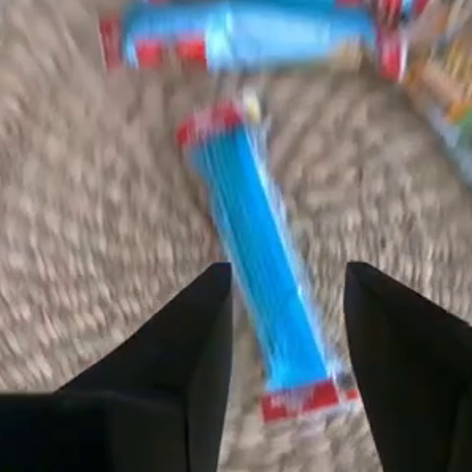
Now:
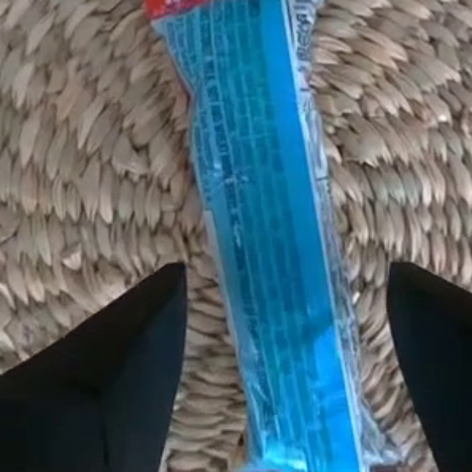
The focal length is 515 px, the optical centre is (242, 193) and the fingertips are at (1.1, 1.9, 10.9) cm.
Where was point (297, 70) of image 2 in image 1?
[261, 167]
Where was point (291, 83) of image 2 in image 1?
[258, 176]
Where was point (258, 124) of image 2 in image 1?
[245, 200]
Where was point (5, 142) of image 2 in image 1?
[110, 226]
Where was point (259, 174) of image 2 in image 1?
[250, 228]
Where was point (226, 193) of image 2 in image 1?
[234, 239]
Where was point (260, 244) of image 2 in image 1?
[257, 266]
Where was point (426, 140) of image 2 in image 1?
[344, 191]
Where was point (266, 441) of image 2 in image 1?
[272, 361]
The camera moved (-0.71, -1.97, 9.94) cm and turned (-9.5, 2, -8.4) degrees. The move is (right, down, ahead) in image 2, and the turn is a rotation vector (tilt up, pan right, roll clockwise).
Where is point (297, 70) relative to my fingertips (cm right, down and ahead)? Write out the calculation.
In image 1: (261, 167)
Lens distortion: small
Without the rotation = (261, 167) rotated by (9.5, -2, 8.4) degrees = (253, 82)
Disparity in x = 253 - 297 = -44 px
Pixels from centre = 253 - 242 = 11 px
Depth = (focal length × move right - pixels from centre × move ahead) / disparity = (515 × (-0.71) - 11 × 9.94) / (-44) = (-365.65 - 109.34) / (-44) = -474.99 / (-44) = 10.8 cm
Right of the camera = (x - centre x) × depth / focal length = (297 - 242) × 10.8 / 515 = 1.2 cm
Down from the camera = (y - centre y) × depth / focal length = (70 - 193) × 10.8 / 515 = -2.6 cm
From the fingertips = (right, down, depth) - fingertips = (1.2, -2.6, 10.8) - (1.1, 1.9, 10.9) = (0.1, -4.5, -0.1) cm
Between the fingers? no
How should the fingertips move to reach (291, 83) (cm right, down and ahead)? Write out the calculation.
In image 1: (258, 176)
Lens distortion: small
Without the rotation = (258, 176) rotated by (9.5, -2, 8.4) degrees = (249, 91)
Disparity in x = 249 - 291 = -42 px
Pixels from centre = 249 - 242 = 7 px
Depth = (focal length × move right - pixels from centre × move ahead) / disparity = (515 × (-0.71) - 7 × 9.94) / (-42) = (-365.65 - 69.58) / (-42) = -435.23 / (-42) = 10.4 cm
Right of the camera = (x - centre x) × depth / focal length = (291 - 242) × 10.4 / 515 = 1.0 cm
Down from the camera = (y - centre y) × depth / focal length = (83 - 193) × 10.4 / 515 = -2.2 cm
From the fingertips = (right, down, depth) - fingertips = (1.0, -2.2, 10.4) - (1.1, 1.9, 10.9) = (-0.1, -4.1, -0.5) cm
Between the fingers? no
